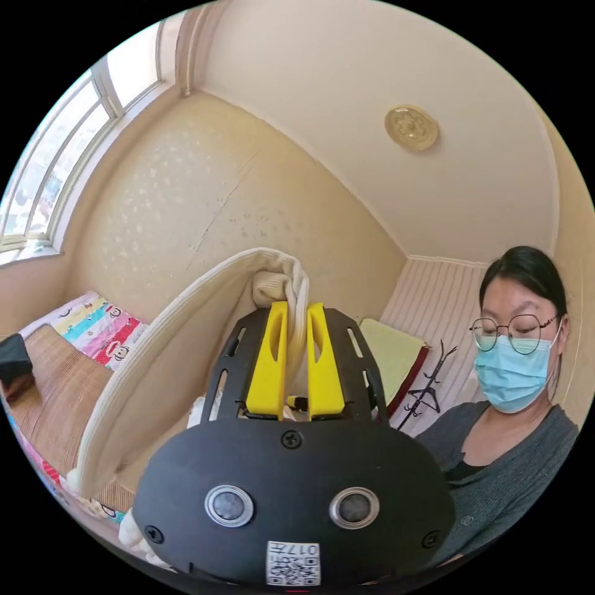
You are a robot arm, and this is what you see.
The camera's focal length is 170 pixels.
Operator: Estimate the camera's range to the surface at x=299, y=254. Give it in meters. Use a full sentence.
Robot: From the lens, the surface at x=299, y=254 is about 1.67 metres away.
Operator: Could you tell me how far apart the surface at x=299, y=171 and the surface at x=360, y=222 really are in meters? Use a full sentence.
Robot: The segment joining the surface at x=299, y=171 and the surface at x=360, y=222 has a length of 0.97 metres.
Operator: Depth estimate for the surface at x=182, y=273, please. Give it in meters. Use a full sentence.
Robot: Seen from the camera, the surface at x=182, y=273 lies at a depth of 1.22 metres.
Operator: Nearer to camera: the surface at x=356, y=268, or the surface at x=210, y=256? Use a full sentence.
Robot: In the depth comparison of the surface at x=356, y=268 and the surface at x=210, y=256, the closer one is the surface at x=210, y=256.
Operator: How far away does the surface at x=360, y=222 sit from the point where this was shot in meters? Use a full sentence.
Robot: The surface at x=360, y=222 lies at roughly 1.98 metres from the camera.
